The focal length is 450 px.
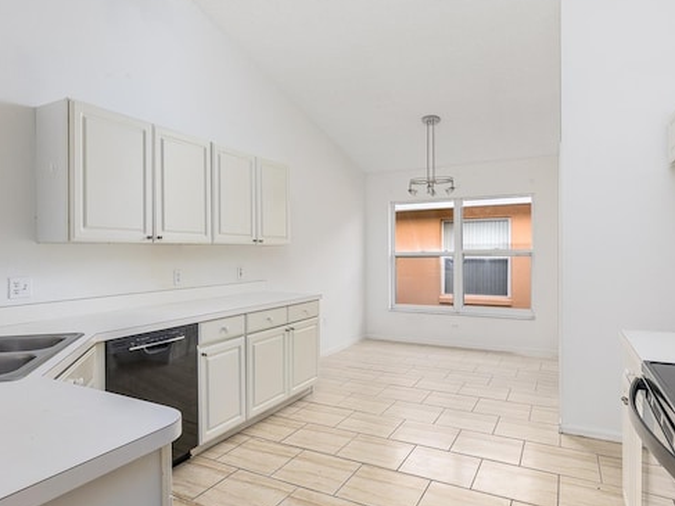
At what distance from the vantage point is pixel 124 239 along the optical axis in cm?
256

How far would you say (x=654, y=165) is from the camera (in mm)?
3083

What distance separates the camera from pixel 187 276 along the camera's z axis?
3472 millimetres

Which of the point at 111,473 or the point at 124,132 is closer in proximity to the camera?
the point at 111,473

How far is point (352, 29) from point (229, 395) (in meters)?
3.10

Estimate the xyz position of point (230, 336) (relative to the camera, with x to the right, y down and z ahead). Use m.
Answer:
(-0.74, 0.57, 3.01)

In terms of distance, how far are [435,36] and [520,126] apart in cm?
169

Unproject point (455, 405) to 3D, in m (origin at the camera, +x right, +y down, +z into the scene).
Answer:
(0.99, 1.29, 3.86)

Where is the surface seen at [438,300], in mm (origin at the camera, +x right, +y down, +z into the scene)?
(1423, 671, 6469)

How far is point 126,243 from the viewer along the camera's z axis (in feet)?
8.88

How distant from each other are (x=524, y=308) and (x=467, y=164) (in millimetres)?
2017

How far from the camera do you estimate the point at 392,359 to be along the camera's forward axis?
540cm

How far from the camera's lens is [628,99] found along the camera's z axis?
314 cm

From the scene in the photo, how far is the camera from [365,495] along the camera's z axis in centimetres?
240

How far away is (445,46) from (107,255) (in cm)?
321

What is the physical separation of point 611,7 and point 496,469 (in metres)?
3.13

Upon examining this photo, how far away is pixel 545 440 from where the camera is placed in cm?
319

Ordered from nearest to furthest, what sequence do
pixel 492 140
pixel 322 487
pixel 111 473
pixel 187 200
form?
1. pixel 111 473
2. pixel 322 487
3. pixel 187 200
4. pixel 492 140

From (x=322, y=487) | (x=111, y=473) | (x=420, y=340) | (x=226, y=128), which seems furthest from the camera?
(x=420, y=340)

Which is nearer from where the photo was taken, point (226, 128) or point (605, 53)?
point (605, 53)

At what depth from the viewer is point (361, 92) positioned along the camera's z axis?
4.64m

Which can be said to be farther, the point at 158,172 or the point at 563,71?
the point at 563,71

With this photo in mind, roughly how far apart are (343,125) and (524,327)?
11.1 ft
